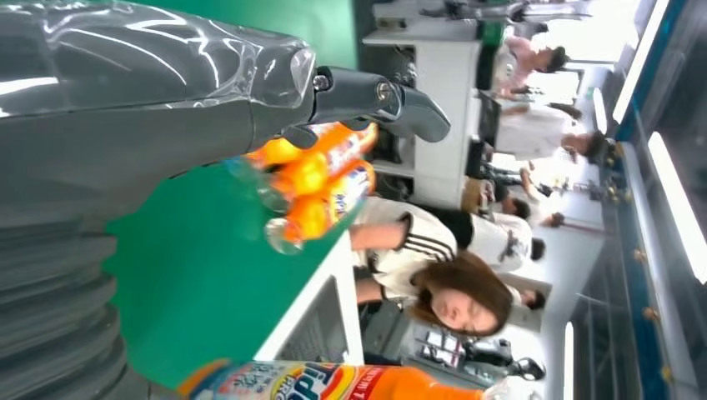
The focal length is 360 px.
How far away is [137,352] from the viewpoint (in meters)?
0.376

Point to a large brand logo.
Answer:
(308, 385)
